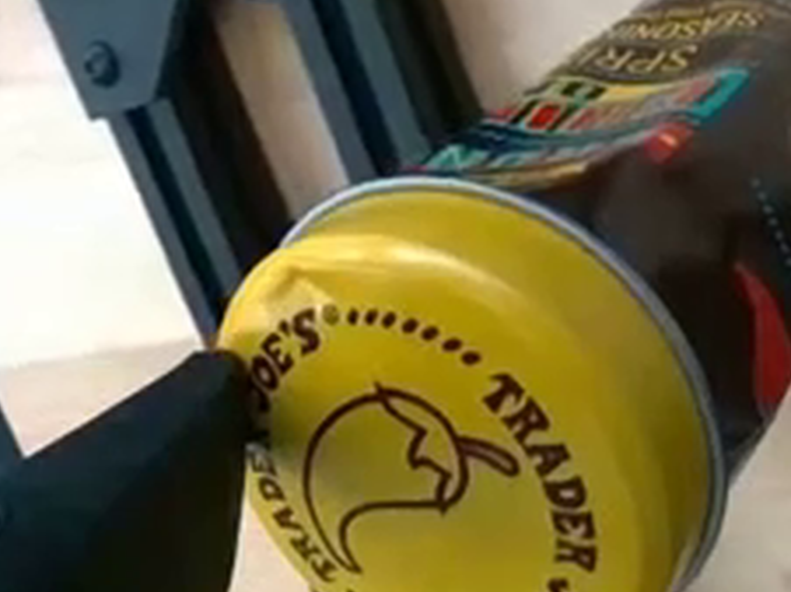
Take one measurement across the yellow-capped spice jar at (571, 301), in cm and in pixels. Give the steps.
Real size ≈ 4.6 cm
Edges: (346, 190), (776, 402)
Size in the image = √((776 − 346)² + (402 − 190)²) = 479 px
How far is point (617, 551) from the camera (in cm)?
9.2
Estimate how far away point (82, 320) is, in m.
0.301
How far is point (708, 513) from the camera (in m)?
0.097
